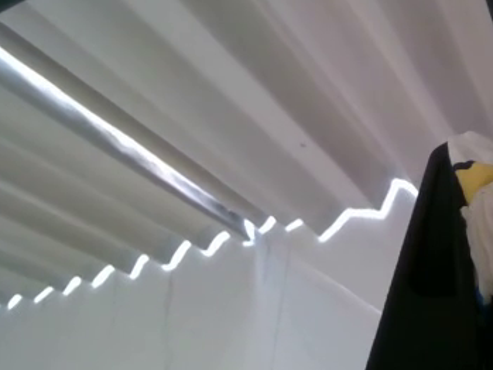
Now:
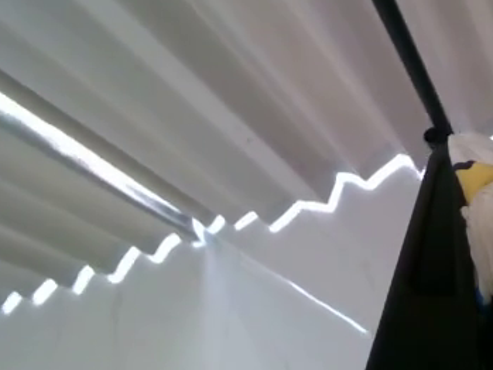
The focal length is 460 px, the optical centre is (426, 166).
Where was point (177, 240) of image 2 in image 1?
[228, 238]
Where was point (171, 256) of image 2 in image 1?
[223, 252]
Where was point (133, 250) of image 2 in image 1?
[186, 243]
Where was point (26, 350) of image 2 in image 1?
[85, 333]
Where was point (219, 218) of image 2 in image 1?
[271, 219]
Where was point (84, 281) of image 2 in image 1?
[139, 268]
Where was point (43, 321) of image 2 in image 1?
[101, 303]
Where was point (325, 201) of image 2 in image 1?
[378, 208]
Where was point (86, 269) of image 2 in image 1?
[143, 257]
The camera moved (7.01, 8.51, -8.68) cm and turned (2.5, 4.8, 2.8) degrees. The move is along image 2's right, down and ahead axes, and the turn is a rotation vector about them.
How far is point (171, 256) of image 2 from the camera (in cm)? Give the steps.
In image 1: (223, 252)
Lens distortion: small
With the camera's turn undone = (223, 252) rotated by (-2.5, -4.8, -2.8) degrees = (178, 288)
Shift in y = 288 − 256 = 32 px
Pixels from centre = 288 − 166 = 122 px
Depth = (focal length × move down − pixels from centre × move ahead) ÷ shift = (460 × 8.51 − 122 × (-8.68)) ÷ 32 = (3914.6 − (-1058.96)) ÷ 32 = 4973.56 ÷ 32 = 155.4 cm
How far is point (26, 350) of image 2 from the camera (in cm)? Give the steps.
In image 1: (85, 333)
Lens distortion: too large to triangulate
Estimated depth ≈ 155.4 cm
